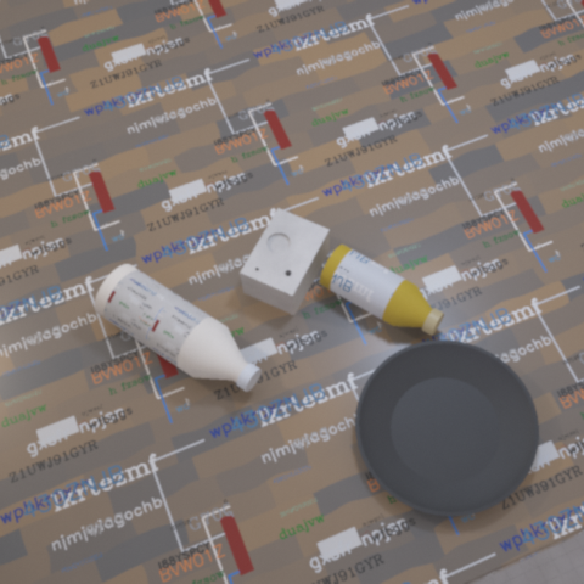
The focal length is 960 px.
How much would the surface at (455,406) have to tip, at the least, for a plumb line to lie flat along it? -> approx. 90°
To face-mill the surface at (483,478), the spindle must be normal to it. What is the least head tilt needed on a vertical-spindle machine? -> approx. 20°
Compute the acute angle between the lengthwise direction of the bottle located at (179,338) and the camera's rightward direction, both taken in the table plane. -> approx. 35°
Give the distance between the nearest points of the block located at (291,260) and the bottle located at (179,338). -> approx. 6 cm
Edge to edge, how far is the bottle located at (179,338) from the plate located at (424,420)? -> approx. 12 cm
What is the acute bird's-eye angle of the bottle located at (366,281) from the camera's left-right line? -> approx. 34°
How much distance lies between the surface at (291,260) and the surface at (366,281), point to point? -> approx. 9 cm
